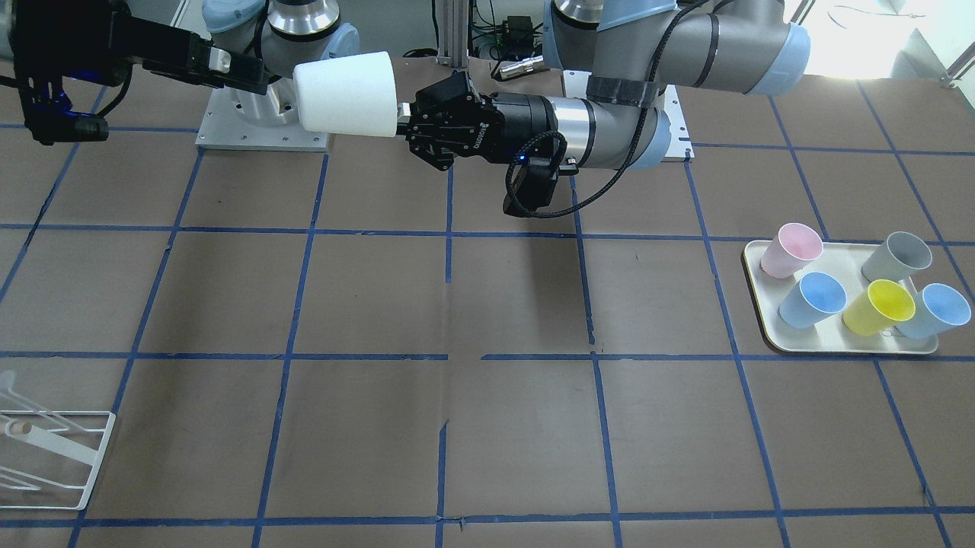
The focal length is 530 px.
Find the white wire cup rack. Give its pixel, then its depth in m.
(50, 459), 0.743 m
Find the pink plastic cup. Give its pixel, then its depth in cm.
(794, 245), 93.8 cm
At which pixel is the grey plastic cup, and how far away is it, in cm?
(901, 256), 92.2 cm
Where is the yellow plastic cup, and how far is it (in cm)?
(883, 304), 88.2 cm
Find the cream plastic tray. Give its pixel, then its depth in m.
(831, 306), 0.873 m
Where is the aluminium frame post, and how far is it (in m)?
(453, 15), 1.092 m
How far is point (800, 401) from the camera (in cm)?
84.1
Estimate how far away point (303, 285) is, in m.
0.905
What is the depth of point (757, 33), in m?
0.547
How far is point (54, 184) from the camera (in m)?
0.985
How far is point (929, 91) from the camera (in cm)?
122.7
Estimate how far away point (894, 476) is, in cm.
79.5
